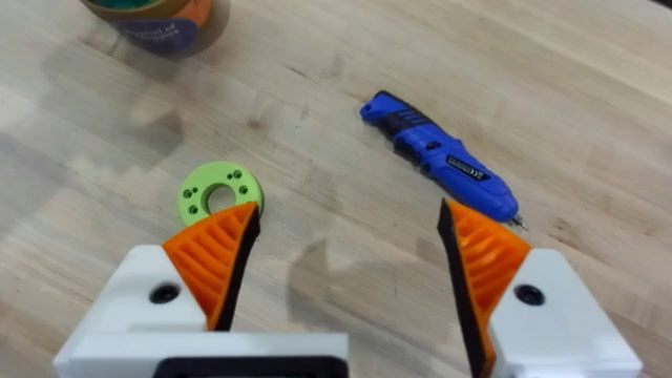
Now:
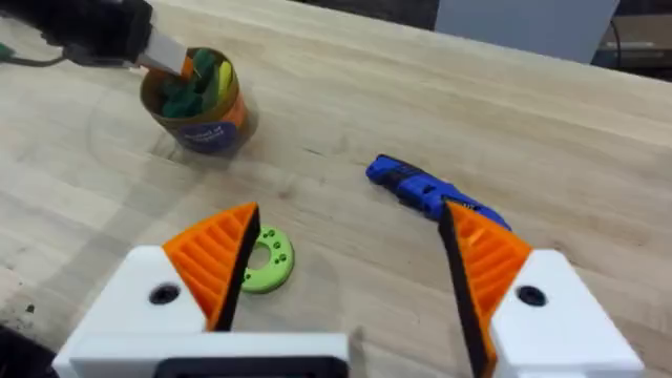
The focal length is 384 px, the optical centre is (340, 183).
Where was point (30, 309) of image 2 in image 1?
out of view
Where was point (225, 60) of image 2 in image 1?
out of view
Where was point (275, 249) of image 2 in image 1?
[241, 194]
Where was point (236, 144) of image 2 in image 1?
[198, 45]
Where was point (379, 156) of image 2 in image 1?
[379, 94]
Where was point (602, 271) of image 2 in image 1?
[600, 258]
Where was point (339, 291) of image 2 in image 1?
[312, 249]
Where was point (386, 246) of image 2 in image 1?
[372, 203]
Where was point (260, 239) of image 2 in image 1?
[223, 181]
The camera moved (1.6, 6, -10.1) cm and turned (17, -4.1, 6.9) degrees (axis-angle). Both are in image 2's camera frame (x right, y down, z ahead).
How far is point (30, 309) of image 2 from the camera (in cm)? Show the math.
Match in image 1: out of view, so can't triangulate
Depth ≈ 50.2 cm
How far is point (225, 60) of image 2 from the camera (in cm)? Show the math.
Match in image 1: out of view, so can't triangulate
Depth ≈ 57.1 cm
